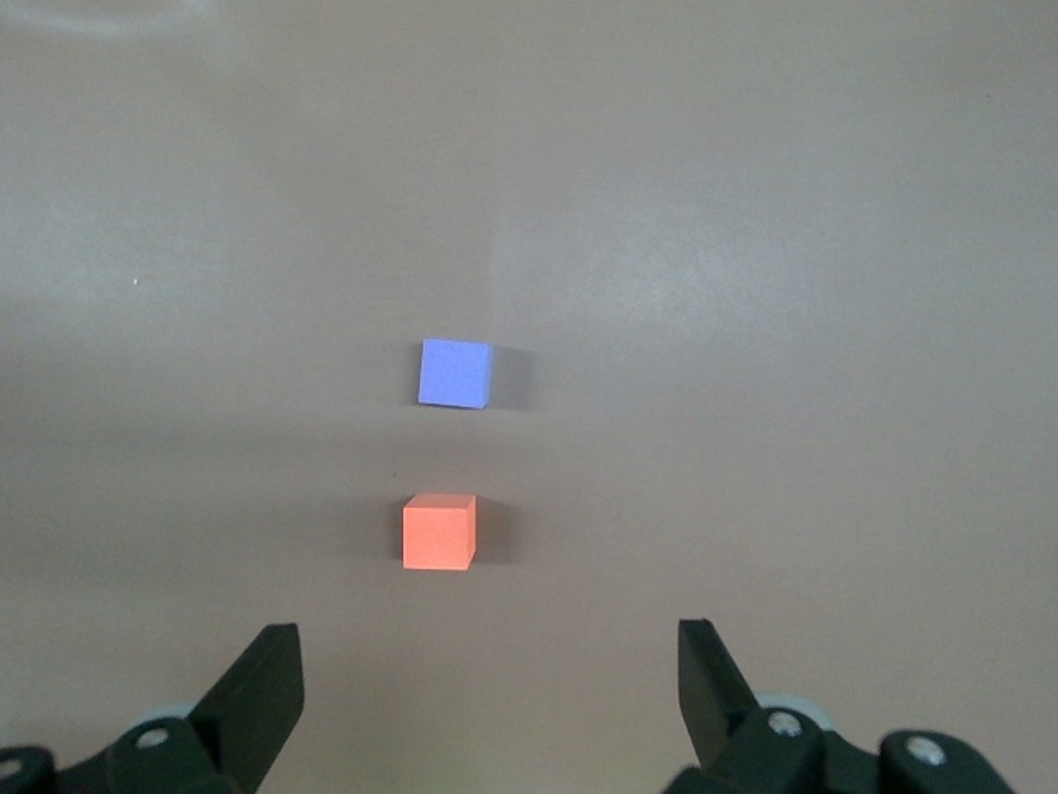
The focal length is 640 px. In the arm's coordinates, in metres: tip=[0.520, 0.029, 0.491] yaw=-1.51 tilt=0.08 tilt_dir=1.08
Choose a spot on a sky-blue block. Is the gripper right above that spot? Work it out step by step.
Sky-blue block: at (457, 368)
Going straight down, the gripper lands at: (550, 420)
Offset right in the image ≈ -0.085 m
Offset up in the image ≈ 0.056 m
Image right, in the arm's axes = (cos(yaw), sin(yaw)) = (cos(-1.51), sin(-1.51)) = (0.061, -0.998)
Image up, in the arm's axes = (-sin(yaw), cos(yaw)) = (0.998, 0.061)
Move = offset right × image right + offset up × image up = -0.085 × (0.061, -0.998) + 0.056 × (0.998, 0.061) = (0.051, 0.088) m
New position = tip + move = (0.520, 0.029) + (0.051, 0.088) = (0.571, 0.117) m
Distance to move = √(0.051² + 0.088²) = 0.102 m
Lined up (within 0.02 m)? 0.102 ≥ 0.02, so no
